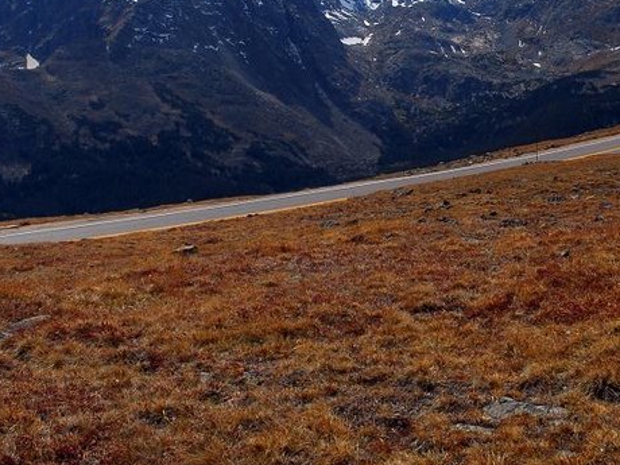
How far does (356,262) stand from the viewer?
24.1m

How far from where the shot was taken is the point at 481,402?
1295cm

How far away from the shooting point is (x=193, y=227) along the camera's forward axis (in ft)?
150

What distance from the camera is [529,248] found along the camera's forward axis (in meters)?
22.6

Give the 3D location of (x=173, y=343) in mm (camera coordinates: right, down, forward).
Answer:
(-3205, 2584, 17339)

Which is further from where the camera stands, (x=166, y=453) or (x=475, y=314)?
(x=475, y=314)

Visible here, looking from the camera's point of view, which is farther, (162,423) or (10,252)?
(10,252)

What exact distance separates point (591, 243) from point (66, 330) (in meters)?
15.4

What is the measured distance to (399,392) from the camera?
45.3ft

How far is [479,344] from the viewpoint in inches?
609

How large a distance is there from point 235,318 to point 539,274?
8222 mm

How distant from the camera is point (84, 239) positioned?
154 ft

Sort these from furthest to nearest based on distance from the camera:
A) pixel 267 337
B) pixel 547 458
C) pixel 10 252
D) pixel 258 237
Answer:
pixel 10 252 → pixel 258 237 → pixel 267 337 → pixel 547 458

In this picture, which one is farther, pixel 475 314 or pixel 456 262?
pixel 456 262

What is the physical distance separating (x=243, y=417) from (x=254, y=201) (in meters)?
49.1

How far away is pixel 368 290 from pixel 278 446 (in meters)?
8.77

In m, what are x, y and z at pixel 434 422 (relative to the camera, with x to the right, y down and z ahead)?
(2.15, 3.22, 12.30)

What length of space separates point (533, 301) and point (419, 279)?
13.3ft

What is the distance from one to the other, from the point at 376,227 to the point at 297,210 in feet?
53.8

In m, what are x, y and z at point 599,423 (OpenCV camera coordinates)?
(4.65, 3.05, 11.39)

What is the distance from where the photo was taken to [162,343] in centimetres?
1749

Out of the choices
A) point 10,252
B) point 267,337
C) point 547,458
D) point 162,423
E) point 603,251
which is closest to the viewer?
point 547,458

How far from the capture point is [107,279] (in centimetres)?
2558
